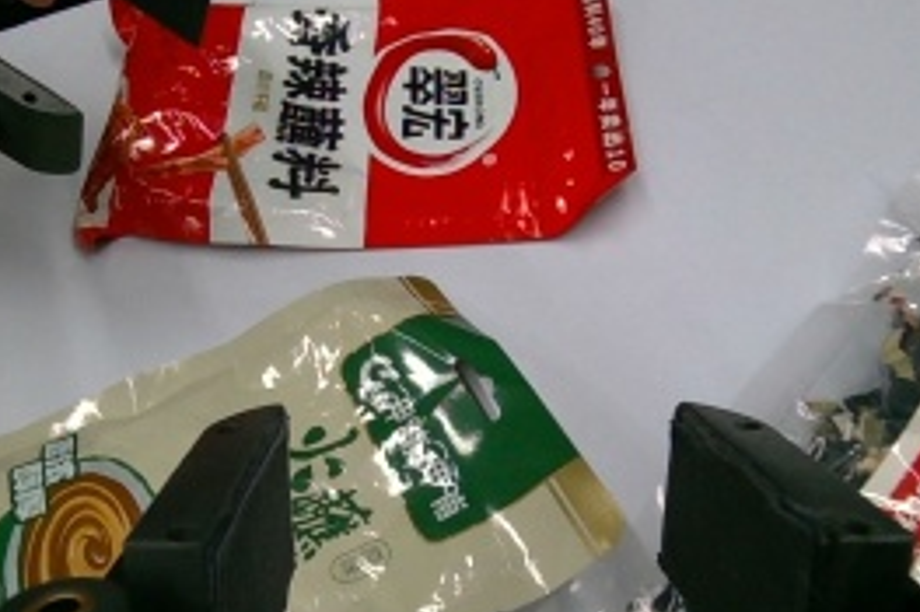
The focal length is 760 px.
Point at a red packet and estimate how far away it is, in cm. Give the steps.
Location: (383, 117)
Edge pixels: (110, 117), (624, 117)
Apparent size = 624 − 110 = 514 px
Real size ≈ 19.7 cm
Distance from the camera = focal length × real size / apparent size = 760 × 19.7 / 514 = 29.1 cm
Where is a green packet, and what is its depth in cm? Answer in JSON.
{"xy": [456, 508], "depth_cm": 21.0}
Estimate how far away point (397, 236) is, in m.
0.281
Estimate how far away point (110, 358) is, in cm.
26.6
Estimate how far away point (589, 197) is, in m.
0.274
